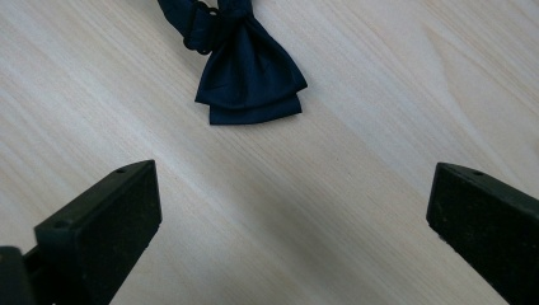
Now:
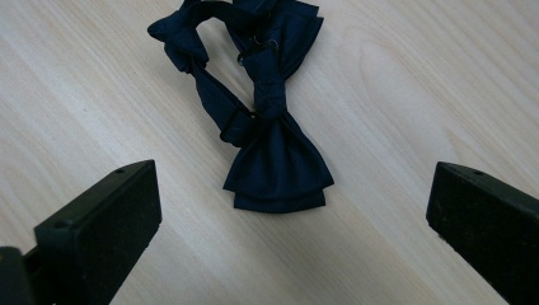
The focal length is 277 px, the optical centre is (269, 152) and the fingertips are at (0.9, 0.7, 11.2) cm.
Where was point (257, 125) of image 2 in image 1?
[221, 27]
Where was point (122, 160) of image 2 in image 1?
[95, 88]
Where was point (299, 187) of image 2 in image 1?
[272, 93]
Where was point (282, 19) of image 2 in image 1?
out of view
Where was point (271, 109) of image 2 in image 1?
[235, 12]
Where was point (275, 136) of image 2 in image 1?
[243, 42]
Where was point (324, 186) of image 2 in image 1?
[298, 89]
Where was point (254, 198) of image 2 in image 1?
[228, 110]
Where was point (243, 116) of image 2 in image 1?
[203, 13]
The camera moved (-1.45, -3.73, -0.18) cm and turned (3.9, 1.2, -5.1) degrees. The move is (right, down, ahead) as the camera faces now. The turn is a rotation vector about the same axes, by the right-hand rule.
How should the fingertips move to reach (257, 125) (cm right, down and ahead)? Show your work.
In image 1: (221, 27)
Lens distortion: small
Without the rotation = (221, 27) rotated by (-3.9, -1.2, 5.1) degrees = (227, 45)
Disparity in y = 45 − 125 = -80 px
Pixels from centre = 45 − 152 = -107 px
Depth = (focal length × move down − pixels from centre × move ahead) ÷ disparity = (277 × (-3.73) − (-107) × (-0.18)) ÷ (-80) = (-1033.21 − 19.26) ÷ (-80) = -1052.47 ÷ (-80) = 13.2 cm
Right of the camera = (x − centre x) × depth ÷ focal length = (257 − 269) × 13.2 ÷ 277 = -0.6 cm
Down from the camera = (y − centre y) × depth ÷ focal length = (125 − 152) × 13.2 ÷ 277 = -1.3 cm
From the fingertips = (right, down, depth) − fingertips = (-0.6, -1.3, 13.2) − (0.9, 0.7, 11.2) = (-1.5, -2.0, 2.0) cm
If I closed now, would that point be between the fingertips? no
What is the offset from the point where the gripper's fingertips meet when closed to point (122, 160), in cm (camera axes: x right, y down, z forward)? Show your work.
In image 1: (95, 88)
Lens distortion: small
Without the rotation = (95, 88) rotated by (-3.9, -1.2, 5.1) degrees = (95, 92)
Disparity in y = 92 − 160 = -68 px
Pixels from centre = 92 − 152 = -60 px
Depth = (focal length × move down − pixels from centre × move ahead) ÷ disparity = (277 × (-3.73) − (-60) × (-0.18)) ÷ (-68) = (-1033.21 − 10.8) ÷ (-68) = -1044.01 ÷ (-68) = 15.4 cm
Right of the camera = (x − centre x) × depth ÷ focal length = (122 − 269) × 15.4 ÷ 277 = -8.2 cm
Down from the camera = (y − centre y) × depth ÷ focal length = (160 − 152) × 15.4 ÷ 277 = 0.4 cm
From the fingertips = (right, down, depth) − fingertips = (-8.2, 0.4, 15.4) − (0.9, 0.7, 11.2) = (-9.1, -0.3, 4.2) cm
If I closed now, would that point be between the fingertips? no
